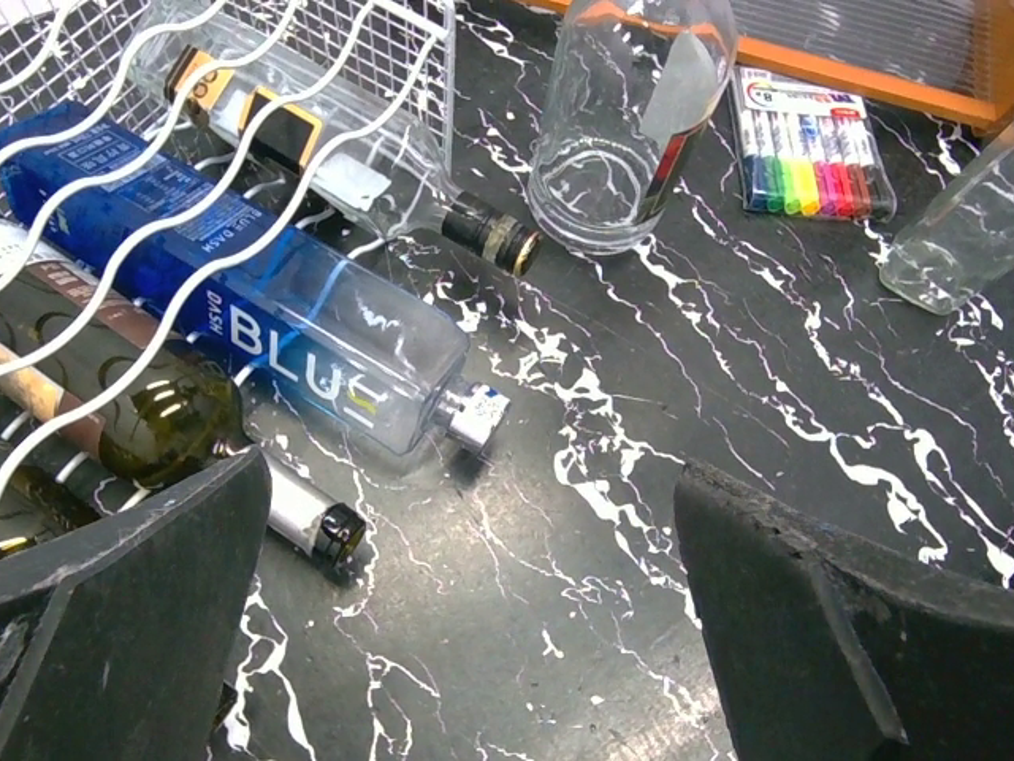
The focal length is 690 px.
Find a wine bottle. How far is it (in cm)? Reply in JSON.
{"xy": [618, 135], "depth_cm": 36.7}
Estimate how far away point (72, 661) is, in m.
0.08
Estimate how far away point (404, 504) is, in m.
0.38
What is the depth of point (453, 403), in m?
0.35
